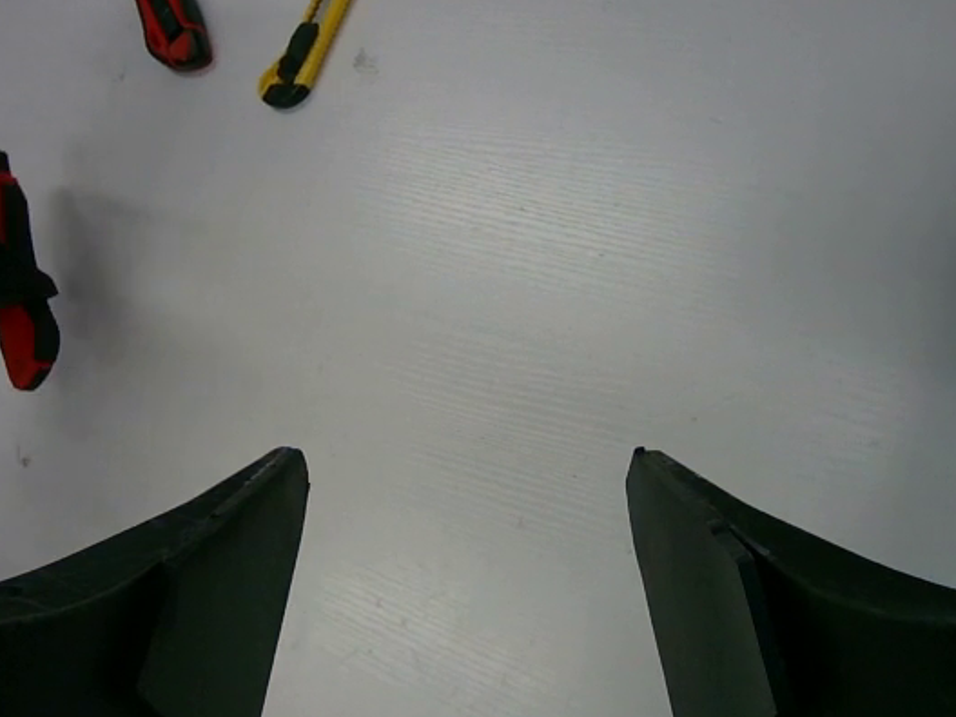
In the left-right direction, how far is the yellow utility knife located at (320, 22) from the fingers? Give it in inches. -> 3.5 in left.
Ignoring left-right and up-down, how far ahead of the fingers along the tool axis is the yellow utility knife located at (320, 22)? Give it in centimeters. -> About 34.7 cm.
